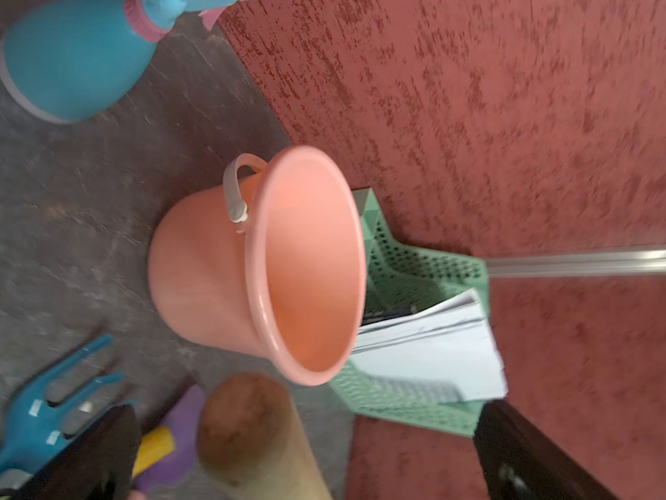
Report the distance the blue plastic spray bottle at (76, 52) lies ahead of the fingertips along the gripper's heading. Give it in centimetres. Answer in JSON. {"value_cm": 21.8}
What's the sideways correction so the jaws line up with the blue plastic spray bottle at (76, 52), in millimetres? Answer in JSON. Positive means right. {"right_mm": -166}
